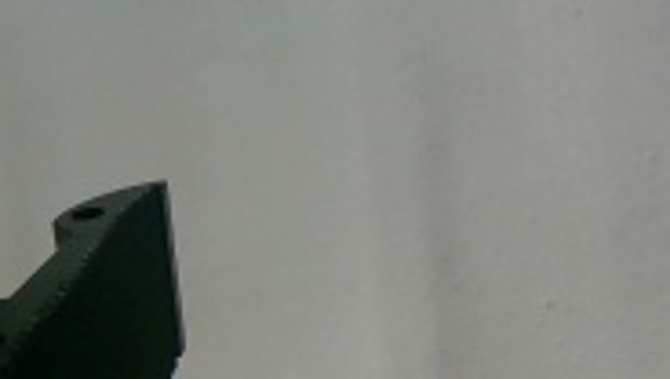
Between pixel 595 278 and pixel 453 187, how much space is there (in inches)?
1.88

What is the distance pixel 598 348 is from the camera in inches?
8.68

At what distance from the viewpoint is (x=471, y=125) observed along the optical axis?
8.64 inches

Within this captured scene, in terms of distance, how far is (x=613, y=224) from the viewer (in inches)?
8.56

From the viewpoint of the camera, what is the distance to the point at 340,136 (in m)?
0.22

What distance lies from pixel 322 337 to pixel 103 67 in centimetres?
9.8

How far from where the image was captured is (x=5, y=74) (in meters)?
0.23

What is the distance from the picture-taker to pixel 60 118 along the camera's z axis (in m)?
0.23

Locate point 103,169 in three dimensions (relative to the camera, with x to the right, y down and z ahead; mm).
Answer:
(-65, -6, 230)

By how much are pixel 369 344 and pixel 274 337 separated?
27 millimetres

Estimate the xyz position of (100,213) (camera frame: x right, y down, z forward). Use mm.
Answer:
(-27, 3, 95)

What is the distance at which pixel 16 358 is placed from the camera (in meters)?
0.07

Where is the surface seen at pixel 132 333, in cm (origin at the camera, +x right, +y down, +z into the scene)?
(-2.3, 1.6, 9.3)

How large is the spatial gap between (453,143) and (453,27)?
32mm

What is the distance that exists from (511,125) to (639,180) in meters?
0.04

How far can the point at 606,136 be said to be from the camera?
21.6 centimetres

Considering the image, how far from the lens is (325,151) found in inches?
8.82

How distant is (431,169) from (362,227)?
0.03m
